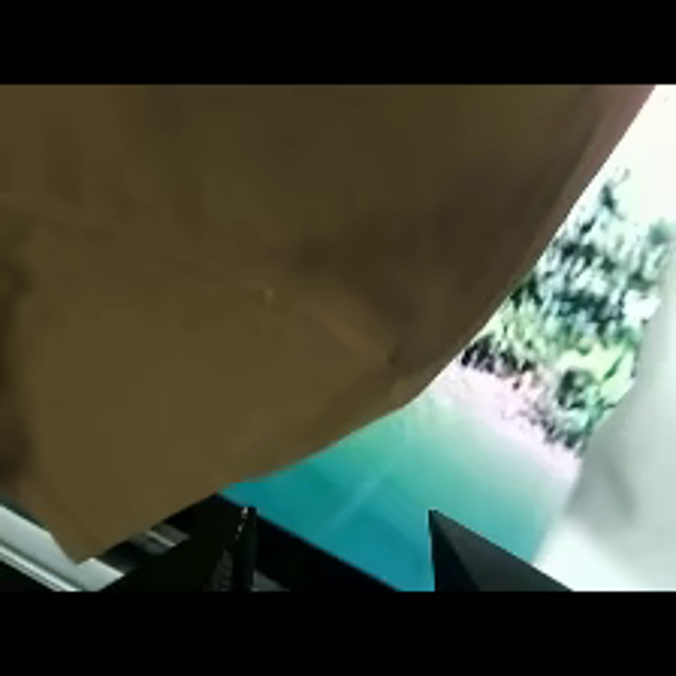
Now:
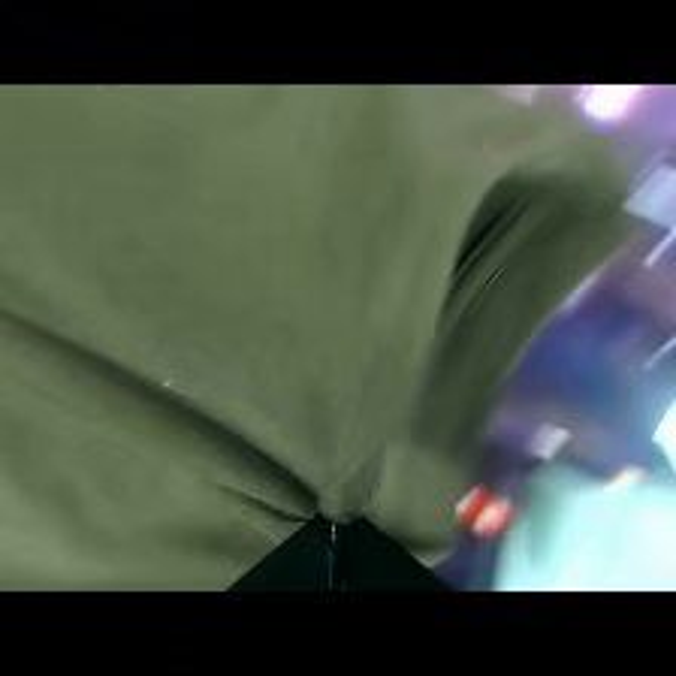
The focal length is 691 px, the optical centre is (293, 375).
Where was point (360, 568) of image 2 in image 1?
on the gripper
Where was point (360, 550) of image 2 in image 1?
on the gripper
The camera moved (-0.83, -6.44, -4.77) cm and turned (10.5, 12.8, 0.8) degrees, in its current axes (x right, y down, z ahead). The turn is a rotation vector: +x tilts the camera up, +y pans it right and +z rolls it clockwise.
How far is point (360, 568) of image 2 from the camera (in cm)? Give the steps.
Match in image 1: it moves with the camera, so can't triangulate
Depth ≈ 12.5 cm
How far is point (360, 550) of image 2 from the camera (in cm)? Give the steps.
Match in image 1: it moves with the camera, so can't triangulate
Depth ≈ 13.2 cm
